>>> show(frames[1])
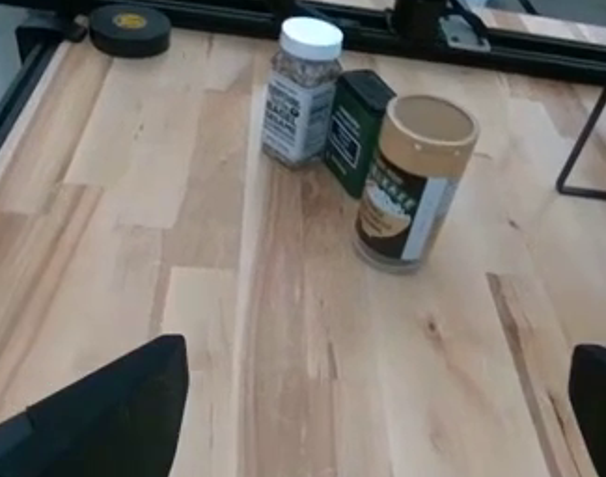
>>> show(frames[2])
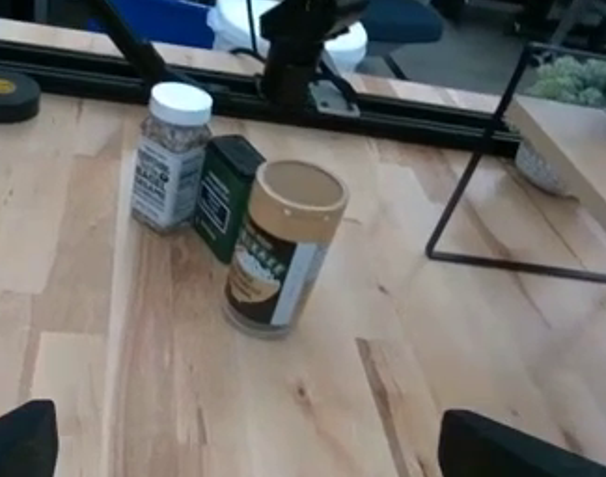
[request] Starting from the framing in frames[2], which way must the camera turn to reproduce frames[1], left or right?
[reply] Left.
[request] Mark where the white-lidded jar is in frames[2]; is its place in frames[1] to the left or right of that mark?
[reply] Right.
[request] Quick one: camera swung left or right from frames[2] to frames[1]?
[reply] Left.
